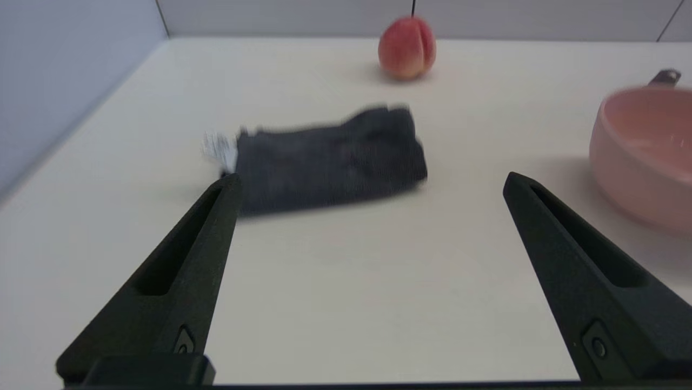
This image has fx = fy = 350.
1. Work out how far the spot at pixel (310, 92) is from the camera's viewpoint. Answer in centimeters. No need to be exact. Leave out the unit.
46
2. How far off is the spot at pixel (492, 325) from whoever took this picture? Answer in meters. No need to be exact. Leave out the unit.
0.23
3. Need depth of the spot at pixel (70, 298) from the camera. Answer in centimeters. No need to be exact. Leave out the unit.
25
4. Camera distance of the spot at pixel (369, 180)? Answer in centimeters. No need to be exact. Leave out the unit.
31
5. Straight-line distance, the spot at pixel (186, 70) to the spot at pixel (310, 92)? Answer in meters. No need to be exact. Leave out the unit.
0.20
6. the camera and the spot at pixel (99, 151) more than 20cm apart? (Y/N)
Y.
